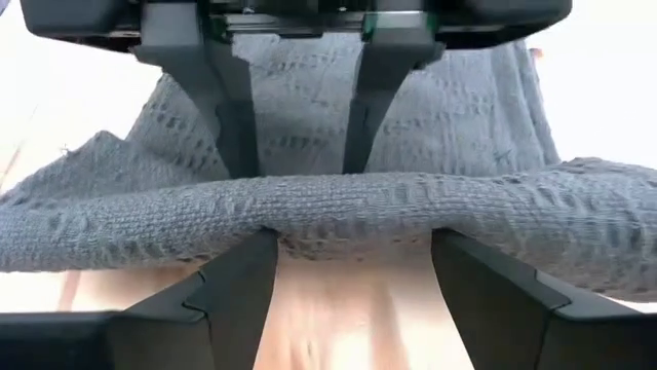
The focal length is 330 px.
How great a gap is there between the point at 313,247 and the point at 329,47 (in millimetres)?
158

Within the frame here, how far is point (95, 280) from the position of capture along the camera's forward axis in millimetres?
141

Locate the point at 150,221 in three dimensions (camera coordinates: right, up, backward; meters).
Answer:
(-0.053, -0.010, -0.099)

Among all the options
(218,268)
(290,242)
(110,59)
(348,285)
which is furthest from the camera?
(110,59)

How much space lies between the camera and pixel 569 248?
103mm

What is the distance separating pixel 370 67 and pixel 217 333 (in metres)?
0.102

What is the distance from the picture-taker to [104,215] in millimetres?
102

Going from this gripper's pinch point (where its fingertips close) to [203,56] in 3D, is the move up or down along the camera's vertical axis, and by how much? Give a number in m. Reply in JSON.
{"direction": "up", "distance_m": 0.064}

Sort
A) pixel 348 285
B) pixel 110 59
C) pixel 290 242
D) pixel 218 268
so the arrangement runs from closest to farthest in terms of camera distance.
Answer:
pixel 218 268 → pixel 290 242 → pixel 348 285 → pixel 110 59

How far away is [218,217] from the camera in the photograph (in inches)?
3.85

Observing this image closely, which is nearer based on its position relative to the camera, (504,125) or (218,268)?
(218,268)

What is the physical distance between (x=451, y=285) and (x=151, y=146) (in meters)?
0.149

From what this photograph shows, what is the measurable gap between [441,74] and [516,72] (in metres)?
0.054

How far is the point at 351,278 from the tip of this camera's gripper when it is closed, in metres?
0.046

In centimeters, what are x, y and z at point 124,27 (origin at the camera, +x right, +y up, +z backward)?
(-7.0, 5.4, -11.2)

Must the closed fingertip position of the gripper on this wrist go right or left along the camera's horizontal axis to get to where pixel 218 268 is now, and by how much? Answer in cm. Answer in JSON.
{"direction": "left", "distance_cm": 3.5}

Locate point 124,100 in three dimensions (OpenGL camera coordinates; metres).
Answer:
(-0.122, 0.051, -0.198)

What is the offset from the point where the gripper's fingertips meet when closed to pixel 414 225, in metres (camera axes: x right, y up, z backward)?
(0.014, 0.007, 0.011)

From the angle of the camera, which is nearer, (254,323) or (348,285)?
(254,323)

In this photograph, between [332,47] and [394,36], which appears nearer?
[394,36]

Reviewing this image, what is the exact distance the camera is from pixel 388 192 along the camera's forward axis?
100mm

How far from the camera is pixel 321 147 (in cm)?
17.7

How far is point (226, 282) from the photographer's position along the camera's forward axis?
67 millimetres

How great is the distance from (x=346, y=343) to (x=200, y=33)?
0.130 m

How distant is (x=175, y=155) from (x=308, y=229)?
9.8cm

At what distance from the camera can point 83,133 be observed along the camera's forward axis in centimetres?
18.2

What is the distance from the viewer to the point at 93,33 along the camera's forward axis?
0.105 meters
